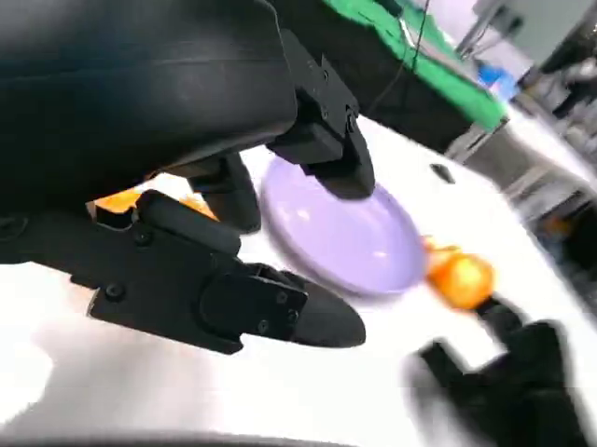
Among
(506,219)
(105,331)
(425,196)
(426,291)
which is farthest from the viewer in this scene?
(506,219)

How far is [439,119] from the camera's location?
989 mm

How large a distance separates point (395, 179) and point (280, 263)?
32.6 centimetres

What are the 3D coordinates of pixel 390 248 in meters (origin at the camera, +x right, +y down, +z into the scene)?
(0.101, 0.027, 0.426)

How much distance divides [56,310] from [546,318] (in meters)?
0.601

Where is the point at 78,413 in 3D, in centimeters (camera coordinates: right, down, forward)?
(-11.7, 9.8, 18.9)

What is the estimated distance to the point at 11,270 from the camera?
0.218m

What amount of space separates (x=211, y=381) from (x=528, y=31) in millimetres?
1492

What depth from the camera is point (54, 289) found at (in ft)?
0.732

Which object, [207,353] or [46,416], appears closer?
[46,416]

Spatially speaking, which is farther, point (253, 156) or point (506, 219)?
point (506, 219)

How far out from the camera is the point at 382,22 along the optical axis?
0.890 meters

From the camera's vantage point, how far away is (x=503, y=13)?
4.343 ft

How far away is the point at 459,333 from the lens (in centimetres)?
39.9

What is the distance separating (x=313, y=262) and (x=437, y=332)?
0.161 metres

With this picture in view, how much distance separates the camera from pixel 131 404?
7.99 inches

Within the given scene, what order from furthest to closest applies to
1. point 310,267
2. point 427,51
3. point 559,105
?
point 559,105 > point 427,51 > point 310,267

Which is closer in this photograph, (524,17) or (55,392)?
(55,392)

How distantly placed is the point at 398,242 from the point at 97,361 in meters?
0.327

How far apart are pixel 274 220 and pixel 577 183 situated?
135.7 centimetres

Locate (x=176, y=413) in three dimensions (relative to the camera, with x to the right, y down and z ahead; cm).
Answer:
(-7.3, 11.0, 21.1)

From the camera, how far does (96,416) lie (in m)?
0.191

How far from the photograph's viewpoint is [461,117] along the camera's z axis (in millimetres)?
992
